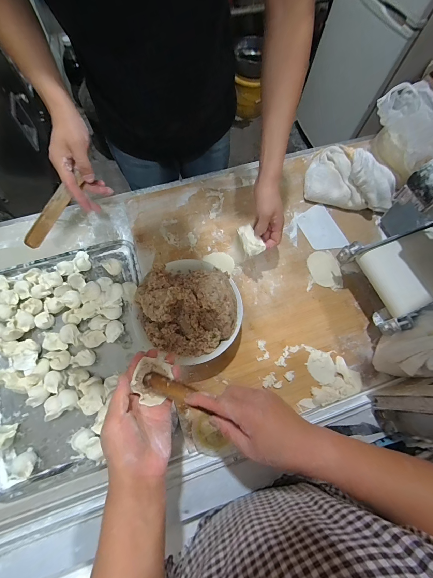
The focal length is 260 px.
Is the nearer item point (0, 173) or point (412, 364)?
point (412, 364)

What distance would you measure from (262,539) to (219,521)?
11.6 centimetres

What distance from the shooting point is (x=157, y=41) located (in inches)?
17.81

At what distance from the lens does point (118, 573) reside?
0.770 ft

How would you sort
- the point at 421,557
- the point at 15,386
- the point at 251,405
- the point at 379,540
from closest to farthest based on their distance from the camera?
the point at 421,557
the point at 379,540
the point at 251,405
the point at 15,386

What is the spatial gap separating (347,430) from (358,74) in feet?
5.12

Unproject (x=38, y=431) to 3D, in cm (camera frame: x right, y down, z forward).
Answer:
(-32.3, 25.8, 48.1)

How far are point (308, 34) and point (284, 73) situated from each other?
52 mm

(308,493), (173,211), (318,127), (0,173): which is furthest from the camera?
(318,127)

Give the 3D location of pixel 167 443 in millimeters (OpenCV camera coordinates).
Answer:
(-57, 179, 307)

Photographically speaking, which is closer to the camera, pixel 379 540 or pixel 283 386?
pixel 379 540

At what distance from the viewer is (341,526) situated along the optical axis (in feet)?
0.81

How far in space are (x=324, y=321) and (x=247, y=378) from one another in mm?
200

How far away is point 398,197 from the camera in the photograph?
553 millimetres

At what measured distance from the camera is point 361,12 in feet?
3.75

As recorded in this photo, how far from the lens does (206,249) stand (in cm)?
59.8

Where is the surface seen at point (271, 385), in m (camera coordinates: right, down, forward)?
(0.103, 0.180, 0.491)

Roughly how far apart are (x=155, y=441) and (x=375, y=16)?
1684 mm

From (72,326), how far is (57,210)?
8.76 inches

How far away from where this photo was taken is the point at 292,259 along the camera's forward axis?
598 mm

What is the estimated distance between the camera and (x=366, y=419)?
46.4 cm

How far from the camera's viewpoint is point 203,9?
41.7cm

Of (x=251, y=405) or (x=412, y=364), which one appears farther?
(x=412, y=364)
